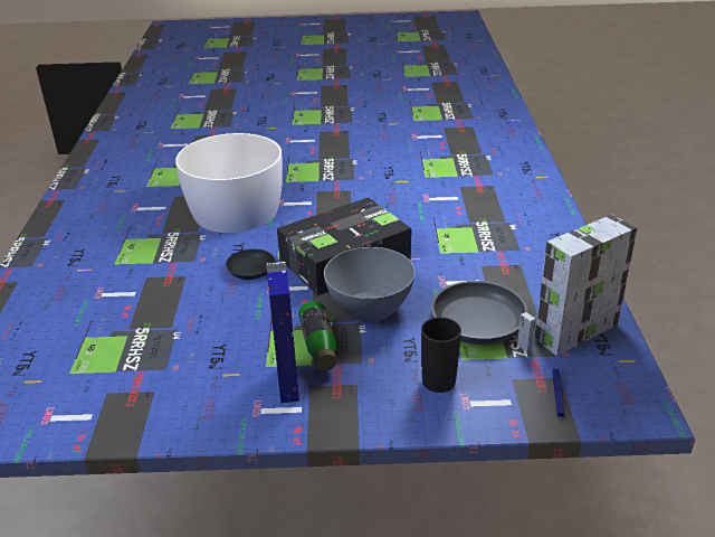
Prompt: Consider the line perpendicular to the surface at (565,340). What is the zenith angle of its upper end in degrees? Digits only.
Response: 90

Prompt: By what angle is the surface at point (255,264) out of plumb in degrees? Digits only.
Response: 90

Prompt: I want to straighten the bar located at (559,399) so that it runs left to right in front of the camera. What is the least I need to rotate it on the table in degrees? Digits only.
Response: 83

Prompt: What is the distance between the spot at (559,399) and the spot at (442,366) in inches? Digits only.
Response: 6.4

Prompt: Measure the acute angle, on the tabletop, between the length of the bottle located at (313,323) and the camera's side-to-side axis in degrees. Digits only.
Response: 78

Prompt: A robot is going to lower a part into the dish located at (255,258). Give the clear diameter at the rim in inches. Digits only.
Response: 3.1

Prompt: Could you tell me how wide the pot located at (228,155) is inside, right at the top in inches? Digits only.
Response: 7.3

